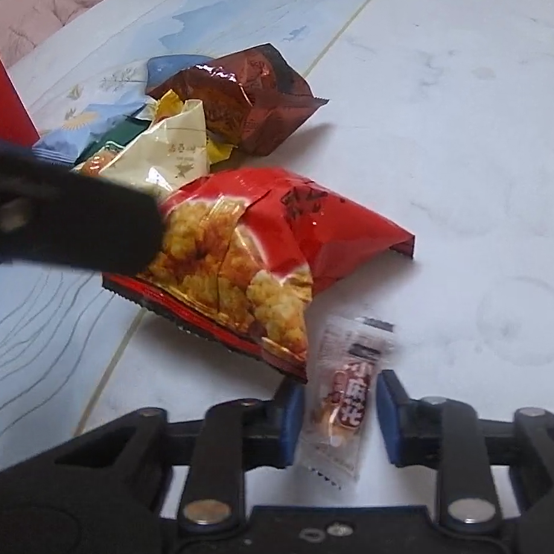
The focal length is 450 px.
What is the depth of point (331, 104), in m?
0.292
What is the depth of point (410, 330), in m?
0.188
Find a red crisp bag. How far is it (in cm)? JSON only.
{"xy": [254, 241], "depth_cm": 14.5}
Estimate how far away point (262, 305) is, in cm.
14.1
